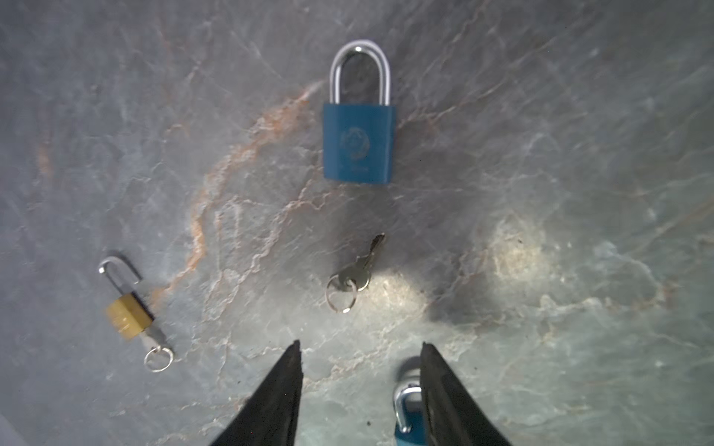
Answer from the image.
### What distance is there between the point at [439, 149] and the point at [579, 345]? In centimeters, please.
8.7 cm or so.

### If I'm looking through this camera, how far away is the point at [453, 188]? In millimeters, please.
Roughly 90 mm.

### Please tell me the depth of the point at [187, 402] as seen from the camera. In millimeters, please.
The camera is 188 mm from the point at [187, 402].

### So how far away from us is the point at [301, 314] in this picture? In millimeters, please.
129 mm, roughly.

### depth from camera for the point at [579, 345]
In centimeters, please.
That's 9.4 cm.

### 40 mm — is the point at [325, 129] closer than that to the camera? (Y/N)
N

